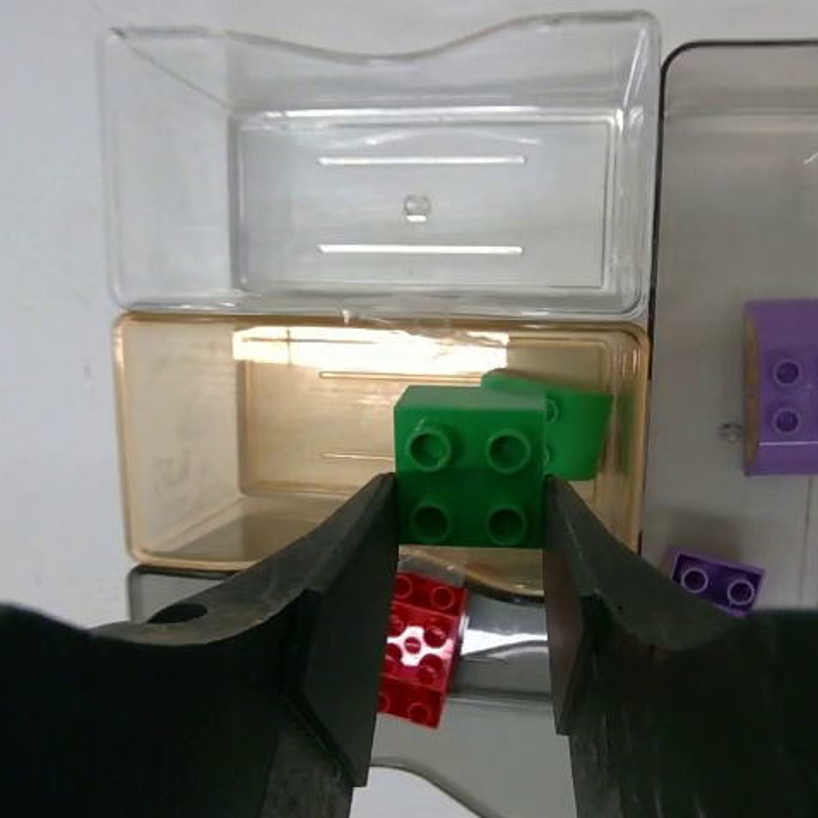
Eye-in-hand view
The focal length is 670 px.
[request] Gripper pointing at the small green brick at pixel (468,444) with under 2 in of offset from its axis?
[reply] yep
